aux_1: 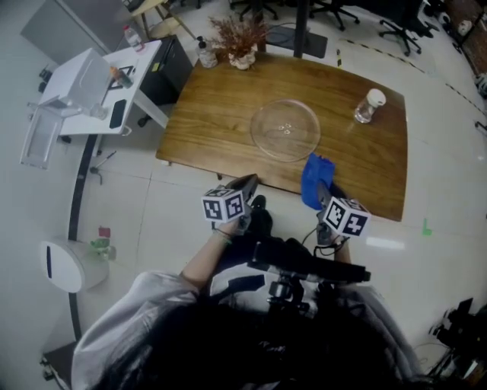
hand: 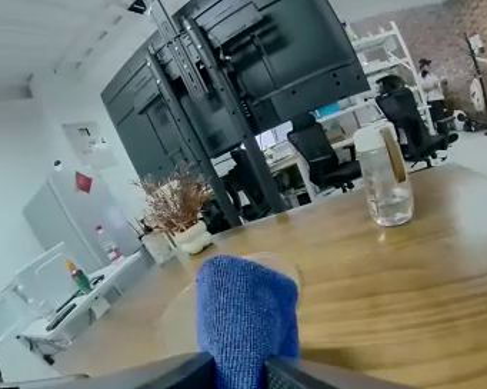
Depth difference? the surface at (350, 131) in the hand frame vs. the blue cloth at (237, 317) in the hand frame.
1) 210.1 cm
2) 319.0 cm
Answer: 2
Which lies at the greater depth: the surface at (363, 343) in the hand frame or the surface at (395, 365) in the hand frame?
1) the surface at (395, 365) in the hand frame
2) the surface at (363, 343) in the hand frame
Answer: 2
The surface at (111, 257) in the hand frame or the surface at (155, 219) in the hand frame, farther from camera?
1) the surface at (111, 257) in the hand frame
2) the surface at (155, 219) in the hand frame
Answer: 1
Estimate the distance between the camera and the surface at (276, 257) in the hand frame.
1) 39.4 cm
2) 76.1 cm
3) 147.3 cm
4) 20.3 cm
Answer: 1
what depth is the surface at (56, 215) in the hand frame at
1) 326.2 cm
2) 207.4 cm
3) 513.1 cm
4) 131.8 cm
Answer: 4
